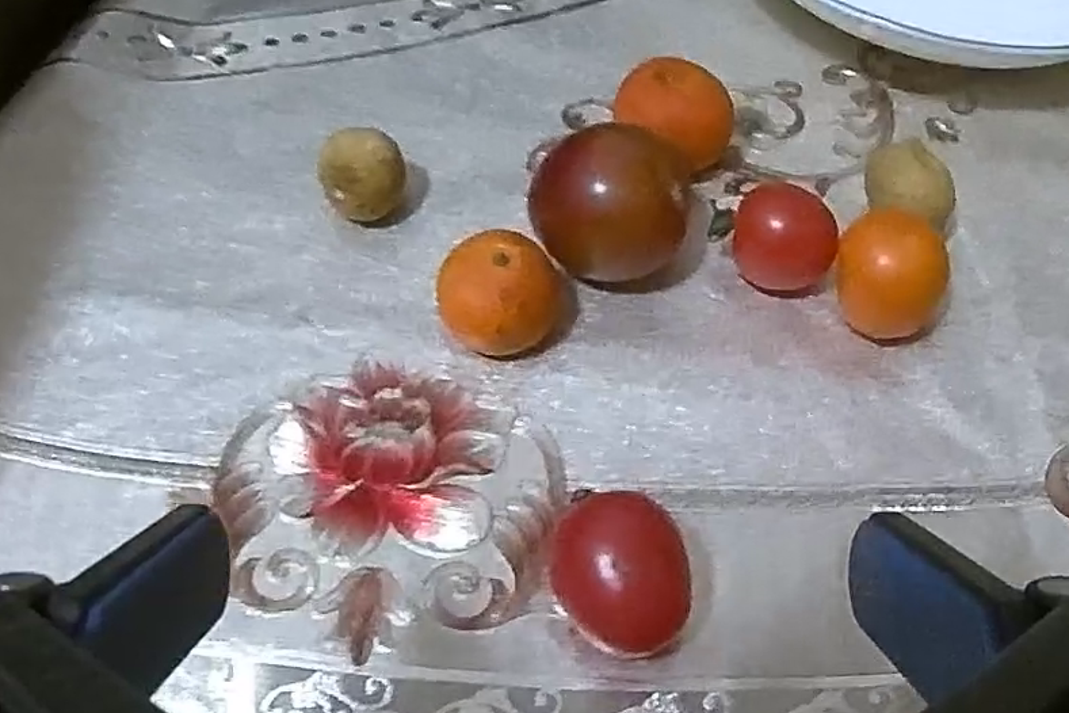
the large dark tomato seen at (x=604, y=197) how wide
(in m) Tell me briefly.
Looks like 0.040 metres.

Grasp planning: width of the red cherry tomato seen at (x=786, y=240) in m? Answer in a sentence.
My estimate is 0.028 metres.

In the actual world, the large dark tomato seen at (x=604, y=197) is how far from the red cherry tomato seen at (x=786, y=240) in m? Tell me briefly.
Approximately 0.048 metres.

